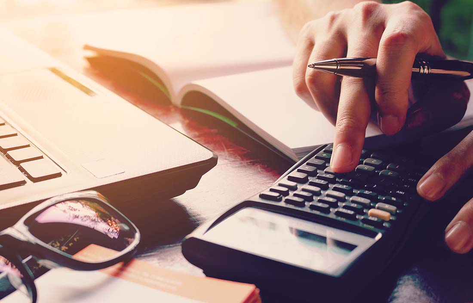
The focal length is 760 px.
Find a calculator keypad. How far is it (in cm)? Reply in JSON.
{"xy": [351, 189], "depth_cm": 34.2}
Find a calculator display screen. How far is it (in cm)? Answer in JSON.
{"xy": [289, 240], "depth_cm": 31.0}
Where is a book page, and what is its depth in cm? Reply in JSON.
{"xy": [271, 109], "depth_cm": 47.8}
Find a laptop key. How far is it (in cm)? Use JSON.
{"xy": [41, 170], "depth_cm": 33.7}
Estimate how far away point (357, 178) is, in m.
0.352
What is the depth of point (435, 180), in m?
0.343
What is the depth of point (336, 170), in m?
0.360
